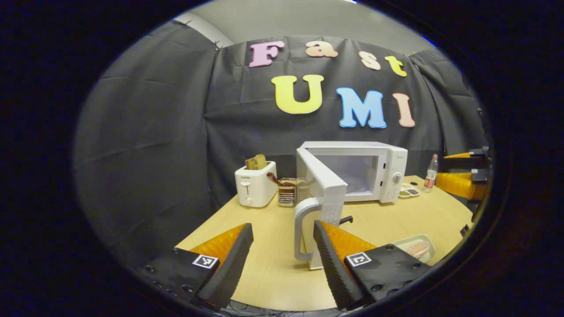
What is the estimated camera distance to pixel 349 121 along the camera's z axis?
0.816 m

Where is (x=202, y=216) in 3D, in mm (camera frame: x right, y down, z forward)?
(-535, 415, 765)

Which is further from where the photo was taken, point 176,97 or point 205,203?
point 205,203

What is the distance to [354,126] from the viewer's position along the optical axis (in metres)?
0.817

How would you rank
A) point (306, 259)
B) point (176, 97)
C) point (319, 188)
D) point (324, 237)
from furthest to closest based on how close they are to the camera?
point (176, 97)
point (306, 259)
point (319, 188)
point (324, 237)

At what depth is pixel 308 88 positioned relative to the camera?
811 mm

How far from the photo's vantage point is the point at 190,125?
707 millimetres

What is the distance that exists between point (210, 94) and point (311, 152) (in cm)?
87.6

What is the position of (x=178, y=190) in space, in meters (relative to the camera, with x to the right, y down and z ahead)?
(-0.578, 0.183, 0.618)

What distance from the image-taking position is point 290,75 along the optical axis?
0.794 m

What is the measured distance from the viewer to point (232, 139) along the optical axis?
2.893 ft

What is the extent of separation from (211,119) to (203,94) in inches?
9.16

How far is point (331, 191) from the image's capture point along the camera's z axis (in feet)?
0.509

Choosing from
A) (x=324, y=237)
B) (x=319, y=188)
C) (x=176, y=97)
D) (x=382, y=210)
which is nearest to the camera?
(x=324, y=237)

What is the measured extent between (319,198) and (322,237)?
75 mm

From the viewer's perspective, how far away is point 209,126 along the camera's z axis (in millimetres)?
846

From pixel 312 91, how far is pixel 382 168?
0.684m

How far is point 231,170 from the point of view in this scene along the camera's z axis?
36.38 inches

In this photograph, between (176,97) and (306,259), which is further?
(176,97)

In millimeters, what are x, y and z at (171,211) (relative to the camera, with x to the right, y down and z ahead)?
(-595, 300, 540)

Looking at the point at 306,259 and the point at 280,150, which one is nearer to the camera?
the point at 306,259

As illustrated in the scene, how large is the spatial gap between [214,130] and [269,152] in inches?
16.45

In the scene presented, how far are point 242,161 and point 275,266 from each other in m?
0.767
